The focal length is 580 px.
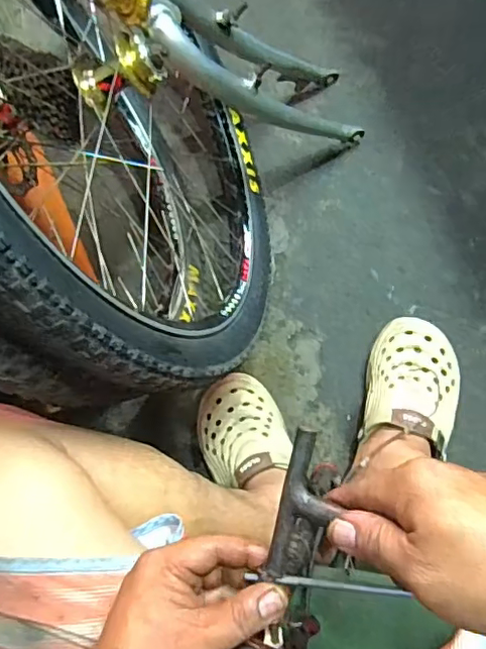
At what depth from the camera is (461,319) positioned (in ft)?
2.732

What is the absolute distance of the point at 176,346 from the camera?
49.8 cm

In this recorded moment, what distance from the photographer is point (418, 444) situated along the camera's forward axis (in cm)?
70.1

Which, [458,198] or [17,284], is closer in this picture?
[17,284]

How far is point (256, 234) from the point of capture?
81.6cm

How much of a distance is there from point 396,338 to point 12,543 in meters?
0.553

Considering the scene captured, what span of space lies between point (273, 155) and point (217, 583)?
66.3 centimetres

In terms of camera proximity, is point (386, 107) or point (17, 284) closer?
point (17, 284)

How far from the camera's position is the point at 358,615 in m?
0.525

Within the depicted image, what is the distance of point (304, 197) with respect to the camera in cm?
89.1

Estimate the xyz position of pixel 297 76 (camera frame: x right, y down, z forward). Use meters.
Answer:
(0.081, -0.361, 0.840)

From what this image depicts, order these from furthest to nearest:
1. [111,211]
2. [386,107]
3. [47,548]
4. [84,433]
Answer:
[386,107] > [111,211] > [84,433] > [47,548]

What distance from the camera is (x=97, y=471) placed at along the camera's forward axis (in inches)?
19.59

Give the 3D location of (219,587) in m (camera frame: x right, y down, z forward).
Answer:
(-0.016, 0.184, 0.401)

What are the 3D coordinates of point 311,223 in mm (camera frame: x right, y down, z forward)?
(106, -154, 880)

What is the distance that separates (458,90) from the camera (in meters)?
0.878

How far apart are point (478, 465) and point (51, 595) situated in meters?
0.606

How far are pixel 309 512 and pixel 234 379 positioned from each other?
1.563ft

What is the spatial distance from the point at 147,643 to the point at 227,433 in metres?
0.467

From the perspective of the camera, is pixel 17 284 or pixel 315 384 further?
pixel 315 384

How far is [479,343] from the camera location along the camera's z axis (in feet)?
2.703

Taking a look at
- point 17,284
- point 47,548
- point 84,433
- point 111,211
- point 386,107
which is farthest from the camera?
point 386,107

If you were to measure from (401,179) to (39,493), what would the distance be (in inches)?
26.74
